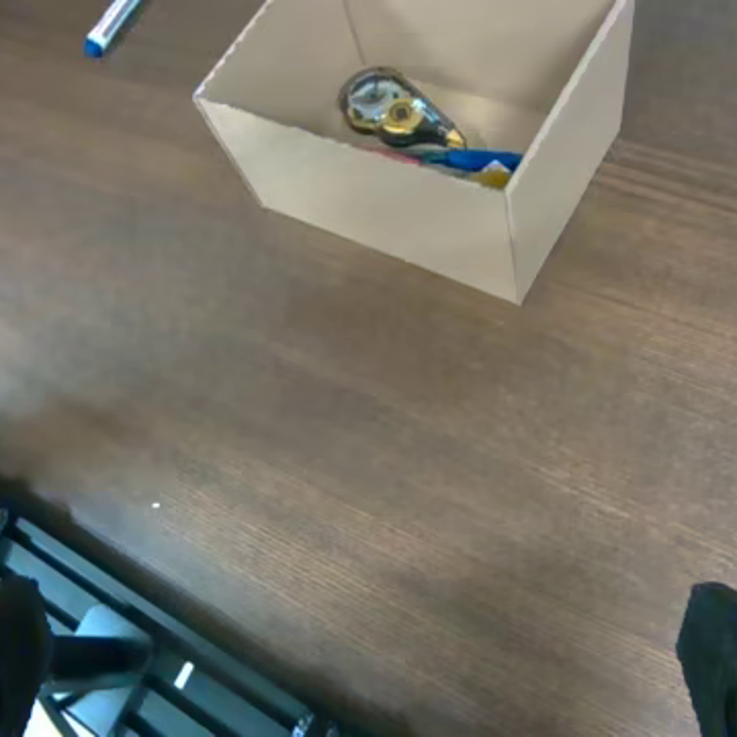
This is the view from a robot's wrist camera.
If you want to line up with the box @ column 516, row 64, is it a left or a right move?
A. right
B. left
A
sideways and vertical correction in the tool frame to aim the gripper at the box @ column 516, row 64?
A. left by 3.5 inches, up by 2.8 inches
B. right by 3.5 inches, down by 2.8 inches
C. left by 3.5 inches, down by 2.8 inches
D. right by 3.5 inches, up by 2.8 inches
D
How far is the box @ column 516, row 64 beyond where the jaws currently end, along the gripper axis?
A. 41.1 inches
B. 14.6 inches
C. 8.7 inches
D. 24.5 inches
B
